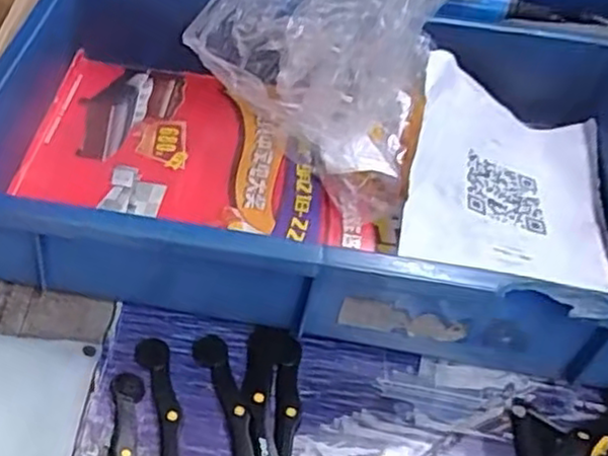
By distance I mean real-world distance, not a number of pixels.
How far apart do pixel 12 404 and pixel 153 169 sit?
21.3 centimetres

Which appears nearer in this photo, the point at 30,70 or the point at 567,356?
the point at 567,356

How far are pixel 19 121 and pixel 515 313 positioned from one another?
37.5 centimetres

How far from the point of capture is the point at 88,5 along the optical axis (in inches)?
21.35

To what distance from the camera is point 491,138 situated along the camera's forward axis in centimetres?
55.2

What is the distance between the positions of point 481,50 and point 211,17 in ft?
0.693

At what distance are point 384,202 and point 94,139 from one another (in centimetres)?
21.2

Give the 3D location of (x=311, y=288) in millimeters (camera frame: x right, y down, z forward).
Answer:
(2, 31, 376)

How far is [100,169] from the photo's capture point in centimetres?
49.1

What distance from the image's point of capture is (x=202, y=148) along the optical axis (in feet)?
1.755

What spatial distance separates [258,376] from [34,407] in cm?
12.2

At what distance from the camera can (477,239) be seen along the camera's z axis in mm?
486

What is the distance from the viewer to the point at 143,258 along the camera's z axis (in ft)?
1.204

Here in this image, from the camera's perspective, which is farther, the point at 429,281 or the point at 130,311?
the point at 130,311

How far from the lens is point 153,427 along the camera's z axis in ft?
1.180

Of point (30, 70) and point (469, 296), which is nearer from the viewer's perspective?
point (469, 296)

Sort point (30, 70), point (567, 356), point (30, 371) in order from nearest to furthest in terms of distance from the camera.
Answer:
point (30, 371) → point (567, 356) → point (30, 70)

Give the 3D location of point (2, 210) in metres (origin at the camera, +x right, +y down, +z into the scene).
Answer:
(-0.154, -0.010, 0.348)

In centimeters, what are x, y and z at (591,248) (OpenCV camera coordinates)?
(17.8, 1.4, 50.6)

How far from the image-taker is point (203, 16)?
0.503 m

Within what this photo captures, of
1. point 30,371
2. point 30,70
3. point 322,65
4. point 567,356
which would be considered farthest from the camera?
point 30,70

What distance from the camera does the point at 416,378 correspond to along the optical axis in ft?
1.376

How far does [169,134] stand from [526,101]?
10.92 inches
